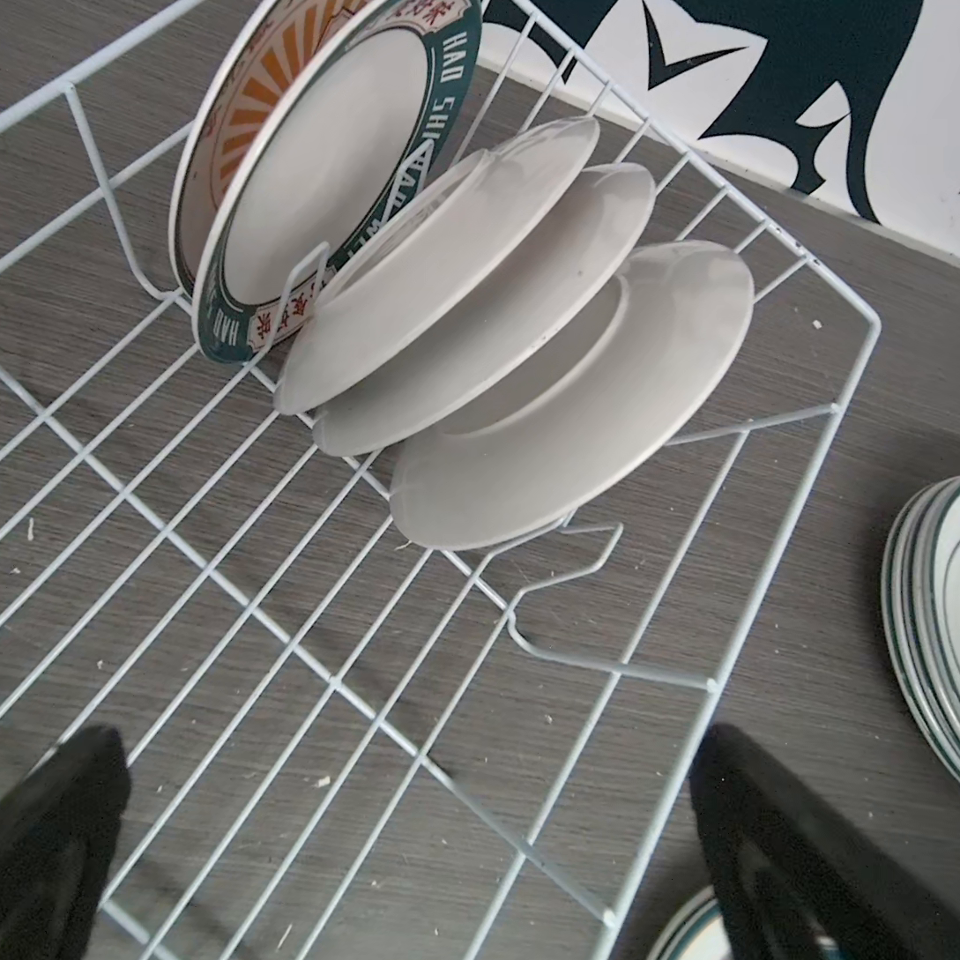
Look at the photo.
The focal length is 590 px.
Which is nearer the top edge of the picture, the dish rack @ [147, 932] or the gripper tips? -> the gripper tips
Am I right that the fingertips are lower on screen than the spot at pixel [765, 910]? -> no
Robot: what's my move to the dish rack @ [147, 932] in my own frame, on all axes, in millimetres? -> left by 104 millimetres, down by 197 millimetres, forward by 68 millimetres
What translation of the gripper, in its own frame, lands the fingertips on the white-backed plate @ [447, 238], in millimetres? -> right by 18 millimetres, up by 50 millimetres, forward by 155 millimetres
